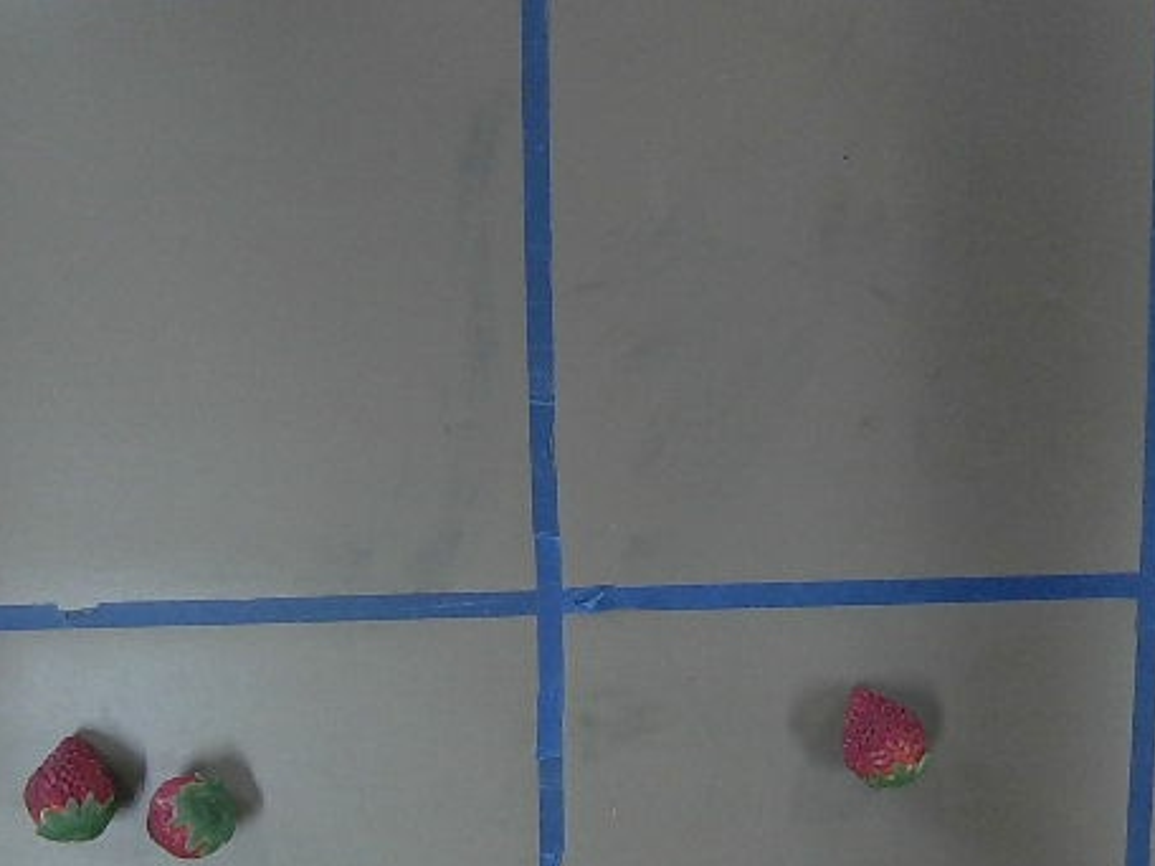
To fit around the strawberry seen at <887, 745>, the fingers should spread 29mm.
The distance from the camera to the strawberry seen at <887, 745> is 438mm.
